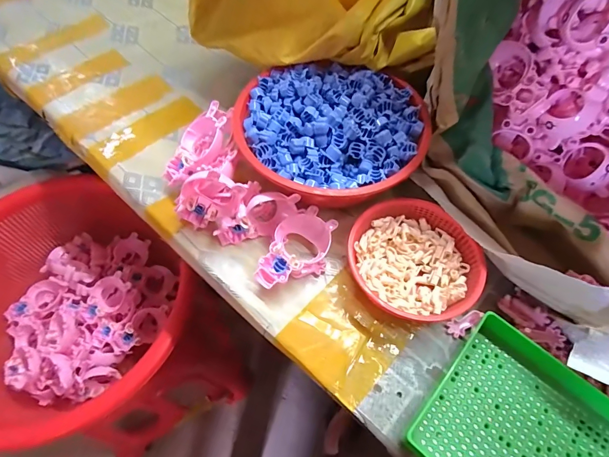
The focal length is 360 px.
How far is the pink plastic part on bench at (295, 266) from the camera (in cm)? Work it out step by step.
Edge pixels: (313, 206), (269, 289)
Actual size ≈ 10.4 cm
Apparent size = √((313 - 269)² + (289 - 206)²) = 94 px
Depth = focal length · actual size / apparent size = 360 · 10.4 / 94 = 39.8 cm
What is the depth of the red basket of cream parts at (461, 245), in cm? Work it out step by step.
Edge pixels: (347, 259), (485, 260)
Actual size ≈ 15.0 cm
Apparent size = √((485 - 347)² + (260 - 259)²) = 138 px
Depth = focal length · actual size / apparent size = 360 · 15.0 / 138 = 39.1 cm
